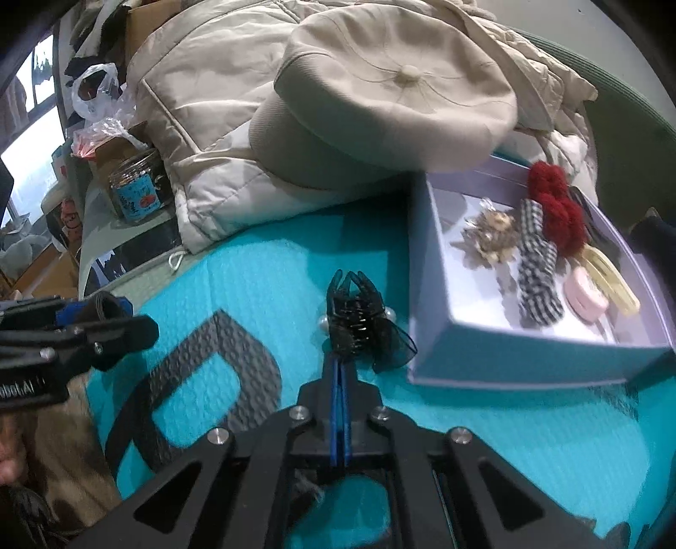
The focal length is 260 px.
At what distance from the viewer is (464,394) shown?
0.402ft

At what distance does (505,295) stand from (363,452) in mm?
161

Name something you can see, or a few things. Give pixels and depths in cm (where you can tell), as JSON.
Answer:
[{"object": "red scrunchie", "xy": [554, 207]}, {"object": "lavender box", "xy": [426, 253]}, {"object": "beige cap", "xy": [393, 92], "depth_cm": 16.3}, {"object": "checked scrunchie", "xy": [536, 261], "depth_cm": 13.6}]

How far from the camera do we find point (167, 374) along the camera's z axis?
0.128 m

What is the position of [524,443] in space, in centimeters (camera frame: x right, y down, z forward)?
(10.7, 8.6, 9.8)

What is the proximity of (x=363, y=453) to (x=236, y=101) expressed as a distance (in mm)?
302

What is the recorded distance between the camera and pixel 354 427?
75 millimetres

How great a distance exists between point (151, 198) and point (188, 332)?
220 mm

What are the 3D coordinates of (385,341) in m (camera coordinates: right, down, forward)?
(0.024, 0.025, 0.124)

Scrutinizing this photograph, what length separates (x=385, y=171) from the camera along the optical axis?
0.621ft

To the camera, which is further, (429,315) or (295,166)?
(295,166)

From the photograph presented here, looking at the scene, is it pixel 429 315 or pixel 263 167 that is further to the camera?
pixel 263 167

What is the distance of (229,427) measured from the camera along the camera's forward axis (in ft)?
0.369

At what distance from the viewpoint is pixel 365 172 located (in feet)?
0.615

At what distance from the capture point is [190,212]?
200mm

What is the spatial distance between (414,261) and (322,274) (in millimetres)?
65

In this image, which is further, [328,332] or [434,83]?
[434,83]

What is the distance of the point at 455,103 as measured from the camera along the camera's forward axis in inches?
6.76
